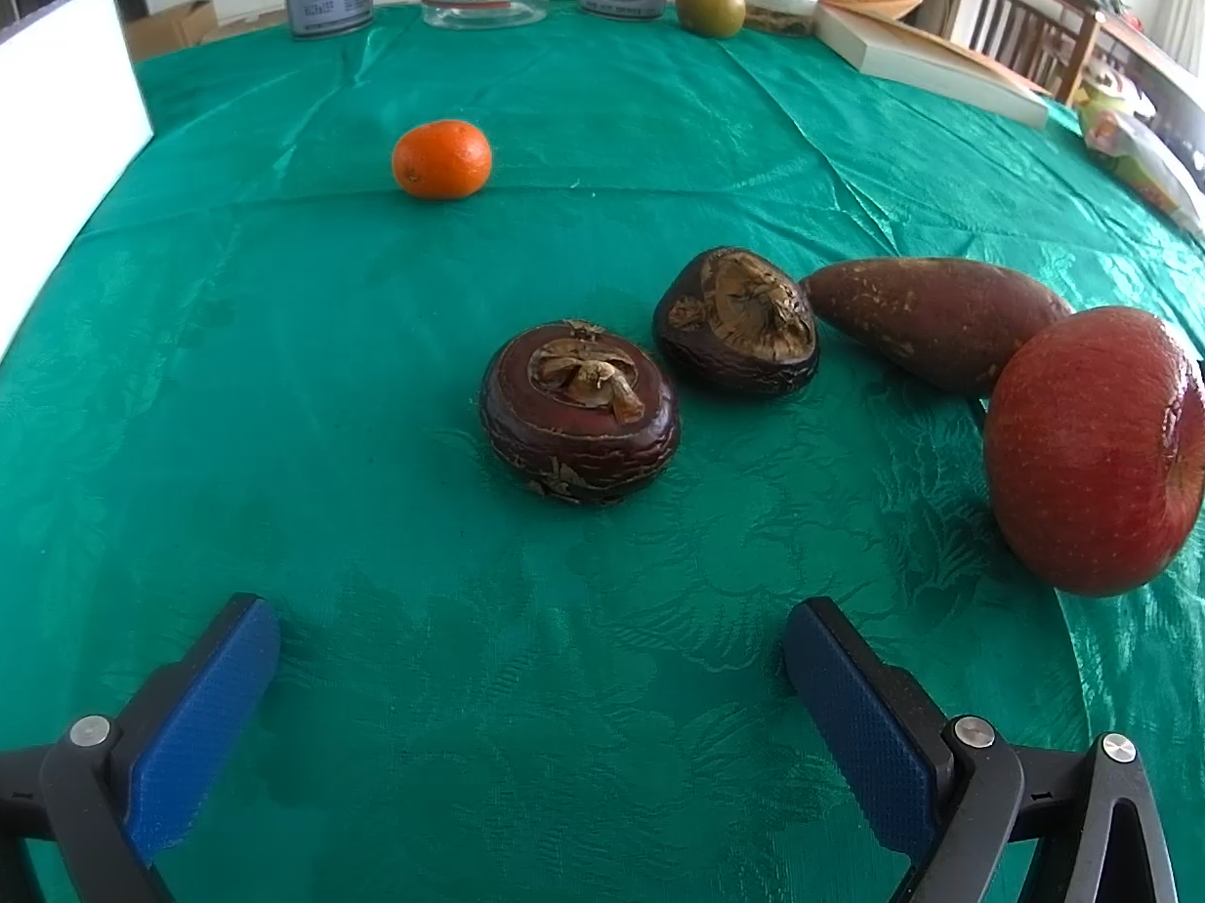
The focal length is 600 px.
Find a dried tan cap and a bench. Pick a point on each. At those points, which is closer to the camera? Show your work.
Dried tan cap: pixel (579, 414), depth ≈ 11.8 cm
Bench: pixel (537, 760), depth ≈ 9.7 cm
Compare the depths: 9.7 < 11.8
Closer to the camera: bench
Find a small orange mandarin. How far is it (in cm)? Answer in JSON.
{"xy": [441, 158], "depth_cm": 18.2}
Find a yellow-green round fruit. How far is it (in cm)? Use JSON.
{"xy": [711, 5], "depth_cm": 31.2}
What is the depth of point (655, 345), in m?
0.156
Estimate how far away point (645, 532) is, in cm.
12.5
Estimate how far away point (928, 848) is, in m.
0.048
